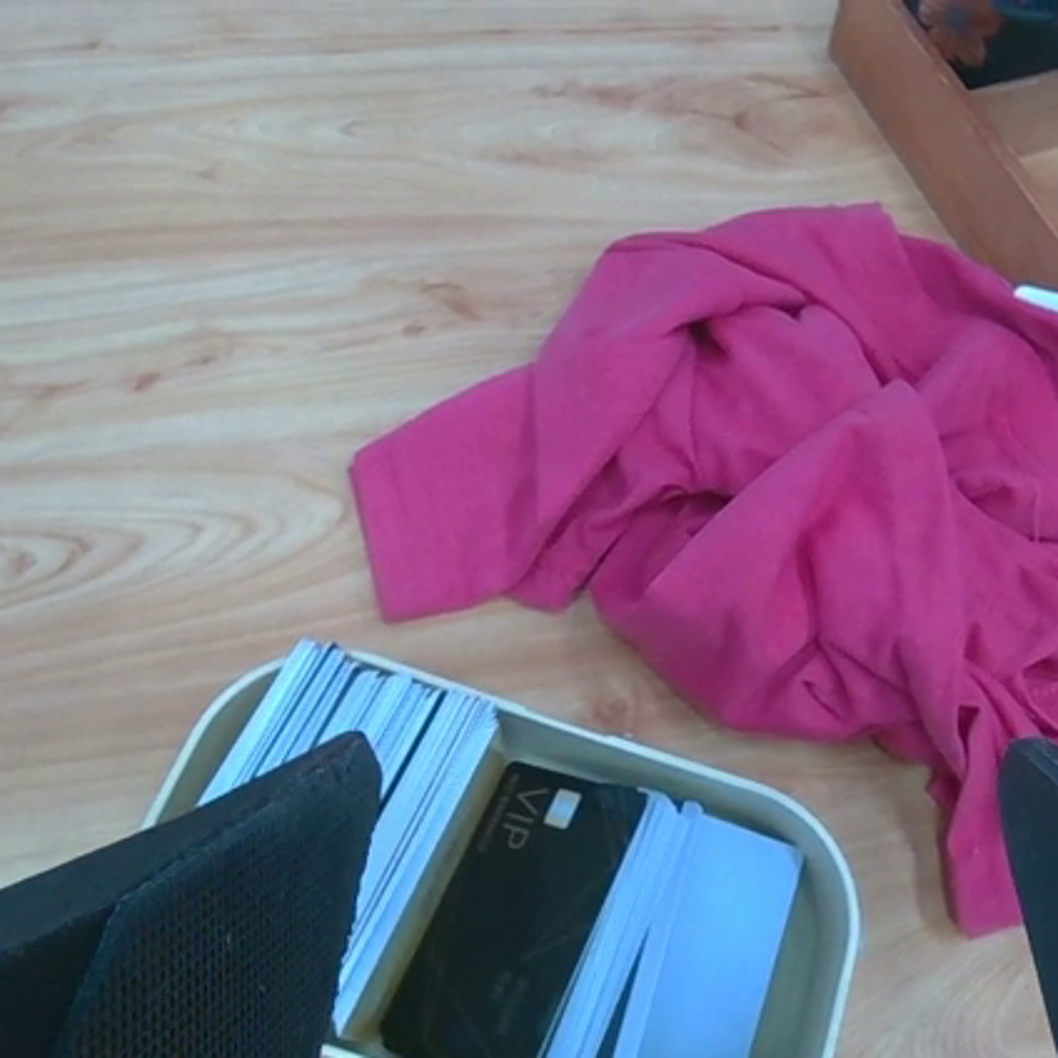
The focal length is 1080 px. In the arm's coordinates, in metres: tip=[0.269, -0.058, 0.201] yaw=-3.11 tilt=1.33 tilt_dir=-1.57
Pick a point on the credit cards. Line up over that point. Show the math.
Credit cards: pixel (550, 917)
Where the gripper would land: (628, 934)
Gap right in the image ~ -0.022 m
Gap up in the image ~ 0.005 m
Image right, in the arm's axes = (cos(yaw), sin(yaw)) = (cos(-3.11), sin(-3.11)) = (-1.000, -0.032)
Image up, in the arm's axes = (-sin(yaw), cos(yaw)) = (0.032, -1.000)
Move = gap right * image right + gap up * image up = -0.022 * (-1.000, -0.032) + 0.005 * (0.032, -1.000) = (0.022, -0.004) m
Goal = tip + move = (0.269, -0.058) + (0.022, -0.004) = (0.291, -0.062) m
Length of the move = sqrt(0.022**2 + (-0.004)**2) = 0.022 m
Lined up already (within 0.02 m)? 0.022 >= 0.02, so no
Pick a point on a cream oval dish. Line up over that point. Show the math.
Cream oval dish: pixel (829, 936)
Where the gripper would land: (628, 934)
Gap right in the image ~ 0.056 m
Gap up in the image ~ 0.002 m
Image right, in the arm's axes = (cos(yaw), sin(yaw)) = (cos(-3.11), sin(-3.11)) = (-1.000, -0.032)
Image up, in the arm's axes = (-sin(yaw), cos(yaw)) = (0.032, -1.000)
Move = gap right * image right + gap up * image up = 0.056 * (-1.000, -0.032) + 0.002 * (0.032, -1.000) = (-0.056, -0.004) m
Goal = tip + move = (0.269, -0.058) + (-0.056, -0.004) = (0.213, -0.062) m
Length of the move = sqrt((-0.056)**2 + (-0.004)**2) = 0.056 m
Lined up already (within 0.02 m)? 0.056 >= 0.02, so no
